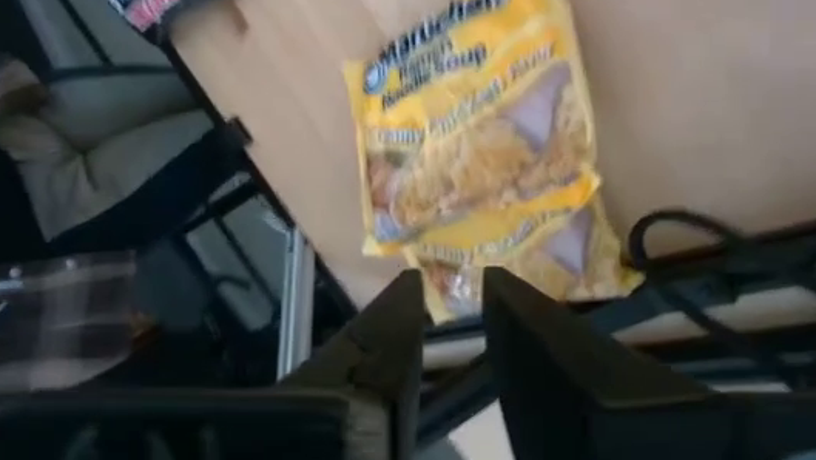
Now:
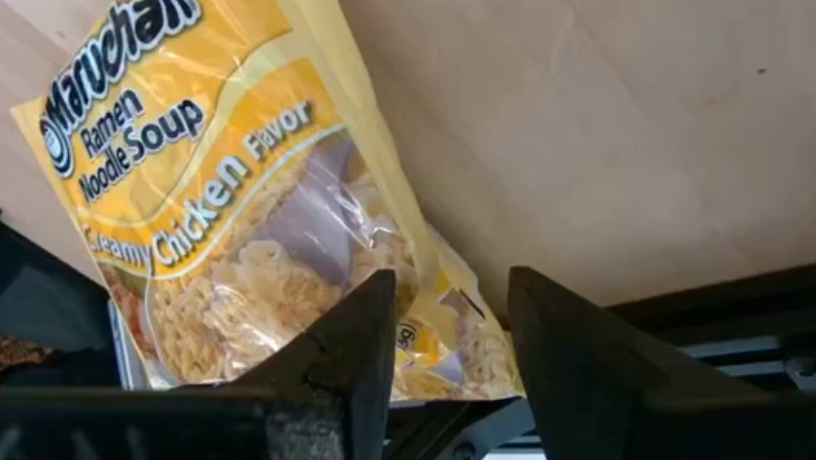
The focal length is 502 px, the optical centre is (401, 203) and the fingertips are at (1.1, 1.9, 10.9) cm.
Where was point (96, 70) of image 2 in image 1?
[427, 31]
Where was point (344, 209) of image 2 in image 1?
[554, 107]
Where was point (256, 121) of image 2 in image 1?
[518, 56]
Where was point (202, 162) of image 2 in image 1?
[479, 77]
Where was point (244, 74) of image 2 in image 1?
[521, 30]
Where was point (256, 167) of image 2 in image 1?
[510, 81]
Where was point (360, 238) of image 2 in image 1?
[557, 123]
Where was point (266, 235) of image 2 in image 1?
[505, 117]
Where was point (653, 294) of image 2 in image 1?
[752, 230]
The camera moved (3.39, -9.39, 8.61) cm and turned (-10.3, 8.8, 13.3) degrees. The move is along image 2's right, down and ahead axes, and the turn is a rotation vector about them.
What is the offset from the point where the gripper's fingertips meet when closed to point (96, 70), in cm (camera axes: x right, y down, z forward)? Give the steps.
Match in image 1: (427, 31)
Lens distortion: small
Corrected for the turn = (427, 31) rotated by (10.3, -8.8, -13.3) degrees = (294, -72)
Parallax in x = 294 - 96 = 198 px
Pixels from centre = 294 - 401 = -107 px
Depth = (focal length * move right - pixels from centre * move ahead) / parallax = (502 * 3.39 - (-107) * 8.61) / 198 = (1701.78 - (-921.27)) / 198 = 2623.05 / 198 = 13.2 cm
Right of the camera = (x - centre x) * depth / focal length = (96 - 401) * 13.2 / 502 = -8.0 cm
Down from the camera = (y - centre y) * depth / focal length = (70 - 203) * 13.2 / 502 = -3.5 cm
From the fingertips = (right, down, depth) - fingertips = (-8.0, -3.5, 13.2) - (1.1, 1.9, 10.9) = (-9.1, -5.4, 2.3) cm
Between the fingers? no
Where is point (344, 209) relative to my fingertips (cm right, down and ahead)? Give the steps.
Match in image 1: (554, 107)
Lens distortion: small
Corrected for the turn = (554, 107) rotated by (10.3, -8.8, -13.3) degrees = (443, -11)
Parallax in y = -11 - 209 = -220 px
Pixels from centre = -11 - 203 = -214 px
Depth = (focal length * move down - pixels from centre * move ahead) / parallax = (502 * (-9.39) - (-214) * 8.61) / (-220) = (-4713.78 - (-1842.54)) / (-220) = -2871.24 / (-220) = 13.1 cm
Right of the camera = (x - centre x) * depth / focal length = (344 - 401) * 13.1 / 502 = -1.5 cm
Down from the camera = (y - centre y) * depth / focal length = (209 - 203) * 13.1 / 502 = 0.2 cm
From the fingertips = (right, down, depth) - fingertips = (-1.5, 0.2, 13.1) - (1.1, 1.9, 10.9) = (-2.6, -1.7, 2.2) cm
Between the fingers? no
